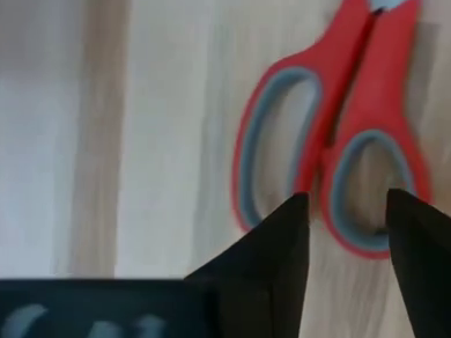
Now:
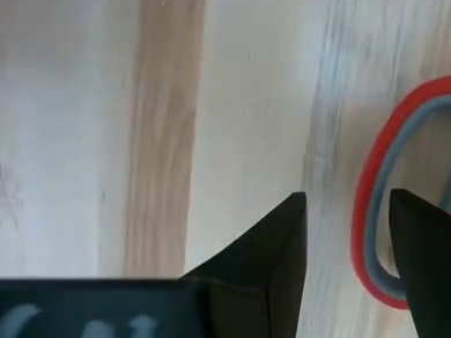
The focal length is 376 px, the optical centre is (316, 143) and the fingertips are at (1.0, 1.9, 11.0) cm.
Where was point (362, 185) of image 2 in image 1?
[239, 145]
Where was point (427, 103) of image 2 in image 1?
[277, 74]
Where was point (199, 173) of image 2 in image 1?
[127, 150]
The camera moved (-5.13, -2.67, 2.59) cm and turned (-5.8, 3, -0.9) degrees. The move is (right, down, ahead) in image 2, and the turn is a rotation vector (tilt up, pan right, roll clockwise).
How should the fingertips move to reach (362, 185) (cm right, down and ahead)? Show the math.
In image 1: (239, 145)
Lens distortion: small
Without the rotation = (239, 145) rotated by (5.8, -3, 0.9) degrees = (218, 105)
Shift in x = 218 − 362 = -144 px
Pixels from centre = 218 − 316 = -98 px
Depth = (focal length × move right − pixels from centre × move ahead) ÷ shift = (376 × (-5.13) − (-98) × 2.59) ÷ (-144) = (-1928.88 − (-253.82)) ÷ (-144) = -1675.06 ÷ (-144) = 11.6 cm
Right of the camera = (x − centre x) × depth ÷ focal length = (362 − 316) × 11.6 ÷ 376 = 1.4 cm
Down from the camera = (y − centre y) × depth ÷ focal length = (185 − 143) × 11.6 ÷ 376 = 1.3 cm
From the fingertips = (right, down, depth) − fingertips = (1.4, 1.3, 11.6) − (1.0, 1.9, 11.0) = (0.4, -0.6, 0.6) cm
Would the fingertips close on that exact spot? maybe
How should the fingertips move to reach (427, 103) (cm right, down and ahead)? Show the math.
In image 1: (277, 74)
Lens distortion: small
Without the rotation = (277, 74) rotated by (5.8, -3, 0.9) degrees = (257, 32)
Shift in x = 257 − 427 = -170 px
Pixels from centre = 257 − 316 = -59 px
Depth = (focal length × move right − pixels from centre × move ahead) ÷ shift = (376 × (-5.13) − (-59) × 2.59) ÷ (-170) = (-1928.88 − (-152.81)) ÷ (-170) = -1776.07 ÷ (-170) = 10.4 cm
Right of the camera = (x − centre x) × depth ÷ focal length = (427 − 316) × 10.4 ÷ 376 = 3.1 cm
Down from the camera = (y − centre y) × depth ÷ focal length = (103 − 143) × 10.4 ÷ 376 = -1.1 cm
From the fingertips = (right, down, depth) − fingertips = (3.1, -1.1, 10.4) − (1.0, 1.9, 11.0) = (2.1, -3.0, -0.6) cm
Would the fingertips close on that exact spot? no
